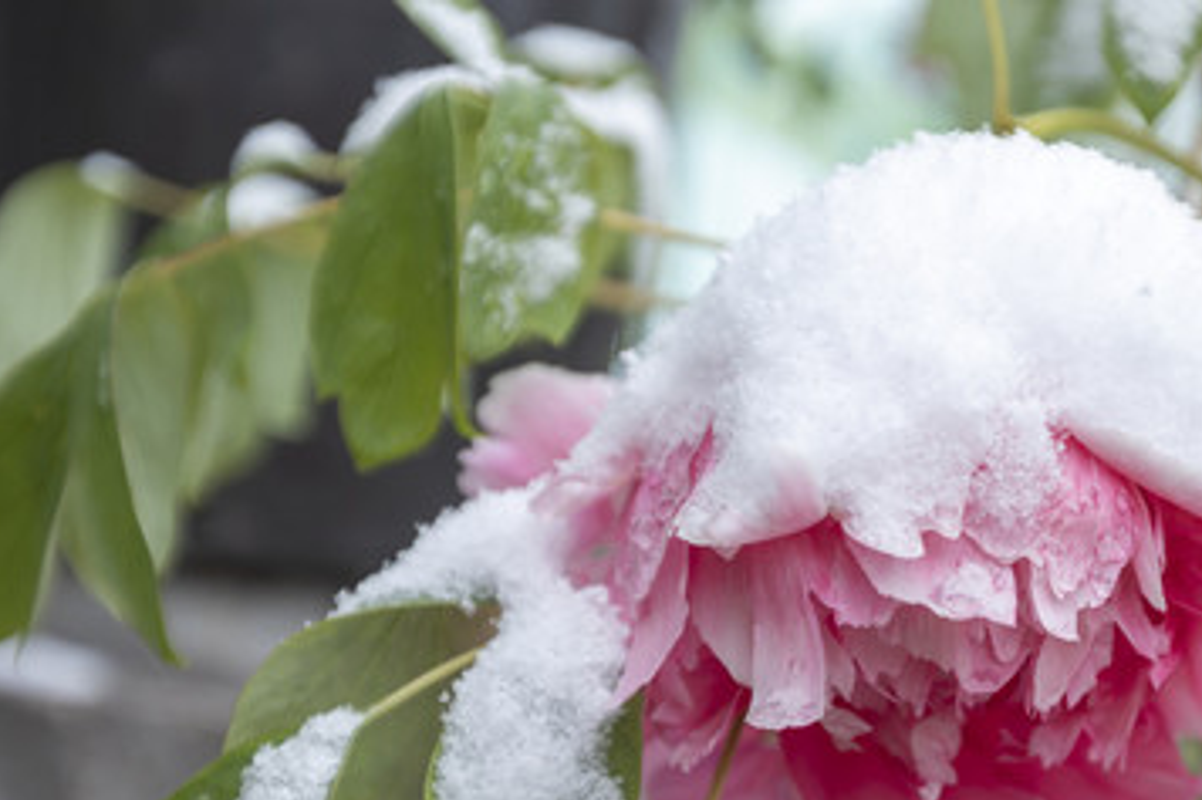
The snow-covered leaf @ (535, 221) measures 0.029 m across.
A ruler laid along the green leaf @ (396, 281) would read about 0.077 m.
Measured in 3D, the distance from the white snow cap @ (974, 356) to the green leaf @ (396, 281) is 0.141 m.
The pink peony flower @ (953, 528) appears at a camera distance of 0.391 m.
